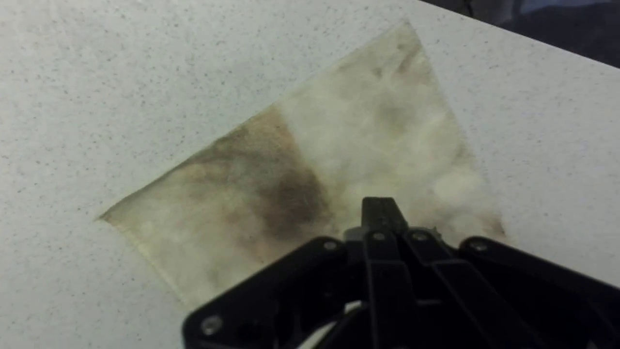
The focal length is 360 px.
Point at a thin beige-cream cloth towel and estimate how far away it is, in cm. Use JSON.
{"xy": [356, 138], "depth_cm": 30.4}
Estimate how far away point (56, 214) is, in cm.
28.9
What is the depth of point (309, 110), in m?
0.29
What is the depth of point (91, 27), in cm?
25.6
